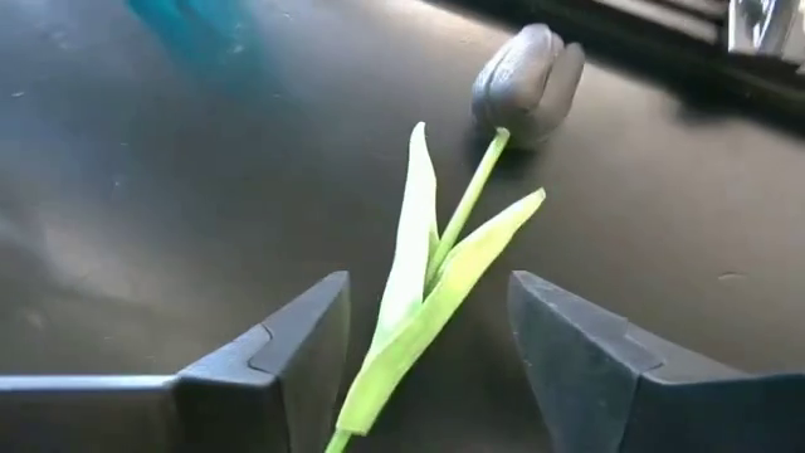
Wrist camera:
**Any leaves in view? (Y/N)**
Y

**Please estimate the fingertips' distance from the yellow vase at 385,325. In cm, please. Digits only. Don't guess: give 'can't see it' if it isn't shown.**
can't see it

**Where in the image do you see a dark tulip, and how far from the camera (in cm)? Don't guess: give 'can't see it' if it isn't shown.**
528,69, 13.8cm

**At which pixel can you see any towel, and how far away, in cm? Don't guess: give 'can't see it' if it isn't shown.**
can't see it

